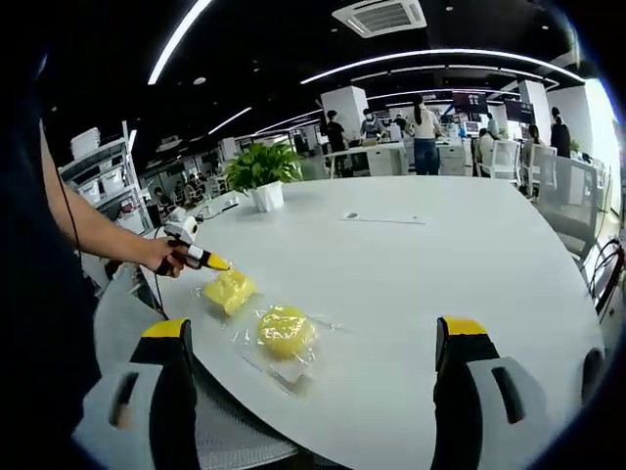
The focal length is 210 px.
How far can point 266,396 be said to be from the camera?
0.639ft

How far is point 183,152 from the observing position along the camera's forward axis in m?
4.928

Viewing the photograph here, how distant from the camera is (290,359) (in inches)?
9.36

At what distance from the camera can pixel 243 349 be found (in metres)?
0.275

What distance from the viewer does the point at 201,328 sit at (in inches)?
12.86

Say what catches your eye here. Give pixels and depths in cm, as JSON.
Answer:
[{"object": "potted plant", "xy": [259, 173], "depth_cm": 87.2}, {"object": "white table", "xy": [430, 264], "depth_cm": 36.5}, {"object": "yellow silicone block", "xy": [229, 291], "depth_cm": 37.0}]

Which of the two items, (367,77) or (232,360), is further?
(367,77)

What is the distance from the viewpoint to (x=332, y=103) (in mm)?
4950

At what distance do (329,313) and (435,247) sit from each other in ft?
0.942

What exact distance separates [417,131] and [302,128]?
4.104m

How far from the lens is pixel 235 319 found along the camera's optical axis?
0.342 metres

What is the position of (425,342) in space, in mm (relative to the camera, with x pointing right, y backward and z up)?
(151, -220, -150)

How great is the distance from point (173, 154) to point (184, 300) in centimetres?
626.0

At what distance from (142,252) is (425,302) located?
0.563 m

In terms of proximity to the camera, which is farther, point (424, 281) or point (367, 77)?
point (367, 77)

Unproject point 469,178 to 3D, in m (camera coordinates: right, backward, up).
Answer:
(0.808, -0.824, 0.273)

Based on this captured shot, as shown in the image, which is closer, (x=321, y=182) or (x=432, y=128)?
(x=321, y=182)

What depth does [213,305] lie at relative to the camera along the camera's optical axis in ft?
1.287
